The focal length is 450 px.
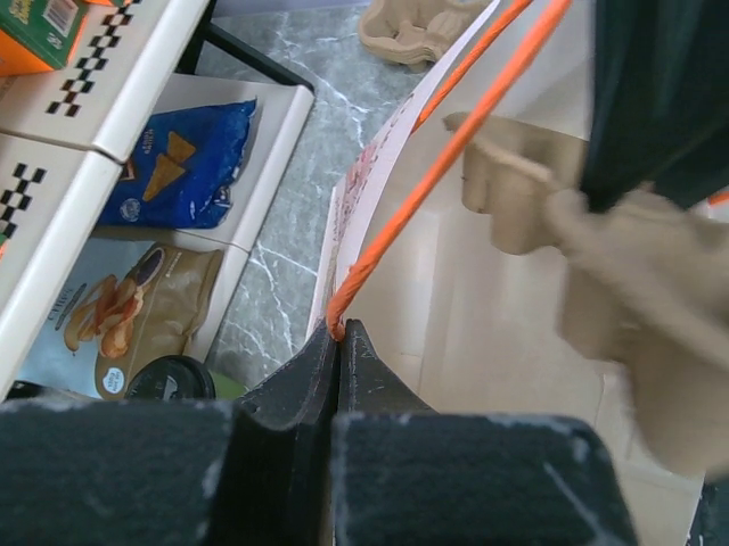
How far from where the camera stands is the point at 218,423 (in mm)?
34

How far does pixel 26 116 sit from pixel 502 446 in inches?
19.19

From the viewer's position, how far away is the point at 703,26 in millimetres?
117

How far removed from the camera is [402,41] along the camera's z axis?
0.566 meters

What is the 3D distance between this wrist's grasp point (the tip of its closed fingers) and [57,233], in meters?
0.290

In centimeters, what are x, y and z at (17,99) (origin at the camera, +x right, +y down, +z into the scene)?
(-30.9, -15.8, 39.4)

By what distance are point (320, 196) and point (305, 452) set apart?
1.686 feet

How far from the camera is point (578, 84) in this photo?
0.778ft

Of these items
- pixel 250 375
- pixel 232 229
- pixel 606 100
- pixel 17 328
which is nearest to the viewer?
pixel 606 100

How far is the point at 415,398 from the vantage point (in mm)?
83

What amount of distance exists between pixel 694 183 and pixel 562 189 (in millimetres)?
52

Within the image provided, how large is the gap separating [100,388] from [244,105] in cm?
36.5

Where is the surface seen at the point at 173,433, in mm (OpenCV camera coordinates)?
(-14, 12, 33)

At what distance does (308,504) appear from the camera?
0.062 meters

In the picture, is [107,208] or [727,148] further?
[107,208]

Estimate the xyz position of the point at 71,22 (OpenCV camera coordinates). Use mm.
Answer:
(-262, -228, 396)

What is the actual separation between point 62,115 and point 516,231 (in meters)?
0.387

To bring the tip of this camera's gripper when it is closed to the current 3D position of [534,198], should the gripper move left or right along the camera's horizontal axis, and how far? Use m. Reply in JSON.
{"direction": "right", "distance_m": 0.068}

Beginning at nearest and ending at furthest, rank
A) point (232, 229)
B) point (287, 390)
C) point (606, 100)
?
point (287, 390) < point (606, 100) < point (232, 229)

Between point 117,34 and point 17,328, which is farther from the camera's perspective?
point 117,34

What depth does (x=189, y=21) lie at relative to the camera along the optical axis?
15.10 inches

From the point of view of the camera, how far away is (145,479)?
0.031m

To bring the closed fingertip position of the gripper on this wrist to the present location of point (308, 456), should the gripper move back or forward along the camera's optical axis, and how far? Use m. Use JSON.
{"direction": "back", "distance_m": 0.098}

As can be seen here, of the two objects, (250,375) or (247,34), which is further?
(247,34)

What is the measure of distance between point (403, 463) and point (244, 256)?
529 mm

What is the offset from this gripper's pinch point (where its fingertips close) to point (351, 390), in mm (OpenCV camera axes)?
(4, 5, -63)

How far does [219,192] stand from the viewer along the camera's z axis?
52.8 cm
